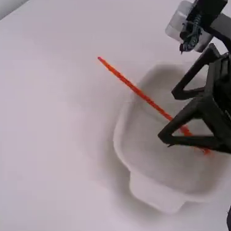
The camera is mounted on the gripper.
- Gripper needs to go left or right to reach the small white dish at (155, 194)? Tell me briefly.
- I'm going with right.
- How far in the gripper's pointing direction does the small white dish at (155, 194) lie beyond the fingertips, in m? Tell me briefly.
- 0.123 m.
